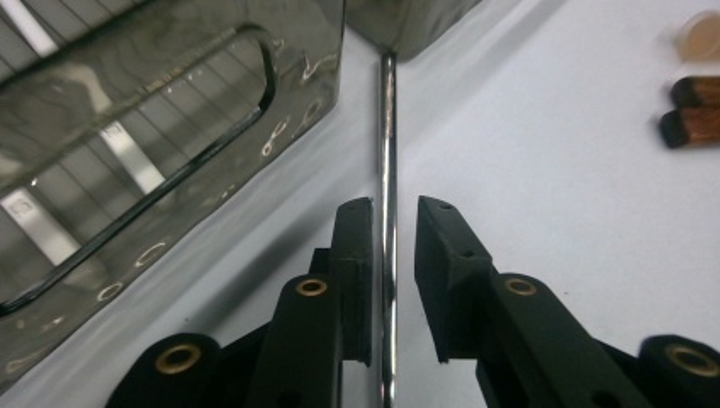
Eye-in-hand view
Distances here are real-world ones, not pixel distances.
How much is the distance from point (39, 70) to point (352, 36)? 4.9 inches.
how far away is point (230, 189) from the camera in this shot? 4.9 inches.
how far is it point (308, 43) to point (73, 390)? 4.7 inches.
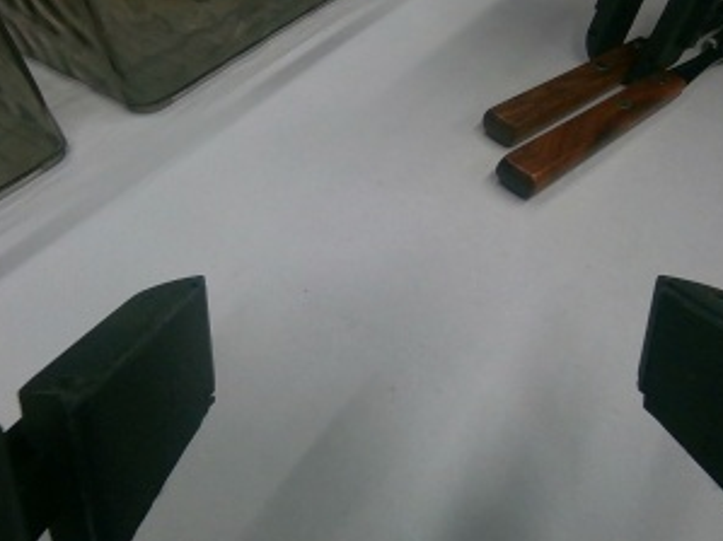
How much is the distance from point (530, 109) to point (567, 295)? 3.1 inches.
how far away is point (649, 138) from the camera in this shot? 7.8 inches.
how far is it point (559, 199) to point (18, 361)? 6.7 inches.
